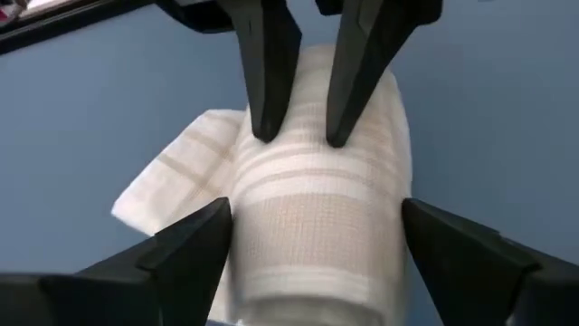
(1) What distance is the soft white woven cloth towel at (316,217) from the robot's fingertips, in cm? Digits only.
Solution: 1.7
